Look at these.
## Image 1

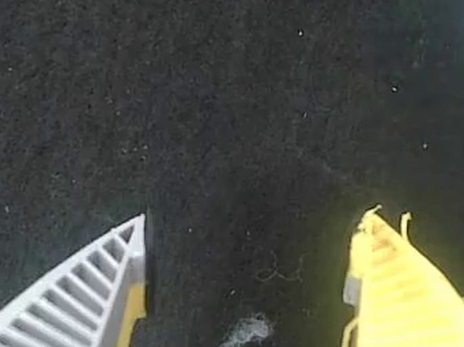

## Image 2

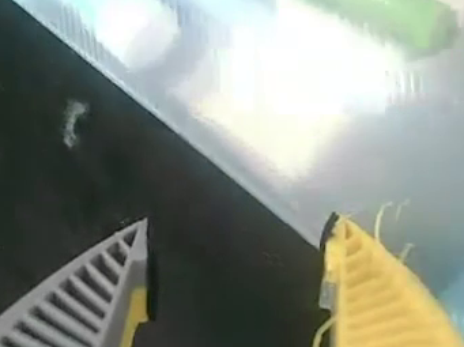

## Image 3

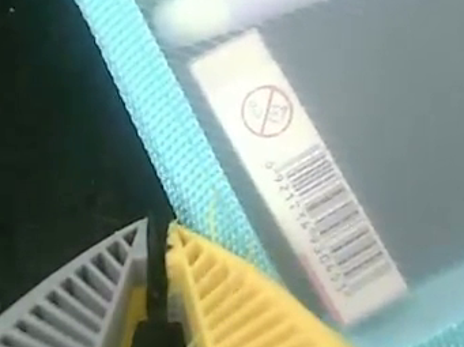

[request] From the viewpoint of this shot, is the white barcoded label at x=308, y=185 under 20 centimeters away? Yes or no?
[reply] yes
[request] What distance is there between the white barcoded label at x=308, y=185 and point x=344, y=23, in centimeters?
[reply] approximately 4.3 centimeters
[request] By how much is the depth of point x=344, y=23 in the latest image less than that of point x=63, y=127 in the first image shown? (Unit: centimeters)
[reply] 6.6 centimeters
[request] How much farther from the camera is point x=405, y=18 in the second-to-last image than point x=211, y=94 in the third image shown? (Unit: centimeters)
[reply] 3.3 centimeters
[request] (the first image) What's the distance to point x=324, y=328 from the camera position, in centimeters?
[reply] approximately 19.5 centimeters
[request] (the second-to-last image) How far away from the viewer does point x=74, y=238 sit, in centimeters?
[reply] approximately 25.3 centimeters
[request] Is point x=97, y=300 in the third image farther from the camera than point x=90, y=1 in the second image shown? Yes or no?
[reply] no
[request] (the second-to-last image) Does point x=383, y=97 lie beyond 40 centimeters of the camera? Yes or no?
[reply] no
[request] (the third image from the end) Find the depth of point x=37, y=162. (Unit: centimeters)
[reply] approximately 22.1 centimeters
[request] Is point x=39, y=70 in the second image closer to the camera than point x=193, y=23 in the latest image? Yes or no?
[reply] no
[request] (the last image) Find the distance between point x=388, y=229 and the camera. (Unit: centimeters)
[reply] approximately 15.3 centimeters
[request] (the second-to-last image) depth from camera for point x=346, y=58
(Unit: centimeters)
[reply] approximately 19.1 centimeters
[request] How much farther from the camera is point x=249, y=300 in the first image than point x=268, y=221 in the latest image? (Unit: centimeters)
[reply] 4.9 centimeters
